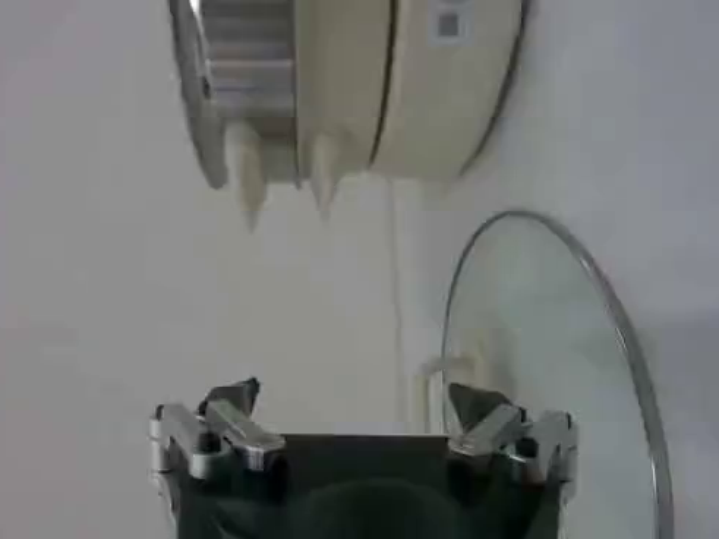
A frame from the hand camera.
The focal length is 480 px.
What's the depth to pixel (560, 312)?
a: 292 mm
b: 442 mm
a
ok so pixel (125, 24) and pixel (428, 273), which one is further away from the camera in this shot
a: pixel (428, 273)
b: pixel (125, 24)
b
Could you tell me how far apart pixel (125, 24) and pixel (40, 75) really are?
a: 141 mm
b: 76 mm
a
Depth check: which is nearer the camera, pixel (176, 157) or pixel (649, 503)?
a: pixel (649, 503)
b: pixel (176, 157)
a
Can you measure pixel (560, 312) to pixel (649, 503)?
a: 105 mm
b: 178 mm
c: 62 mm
a
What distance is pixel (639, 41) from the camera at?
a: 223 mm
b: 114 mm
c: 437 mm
a
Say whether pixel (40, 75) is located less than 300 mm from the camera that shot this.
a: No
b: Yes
a
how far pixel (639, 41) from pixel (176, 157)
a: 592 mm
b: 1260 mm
a
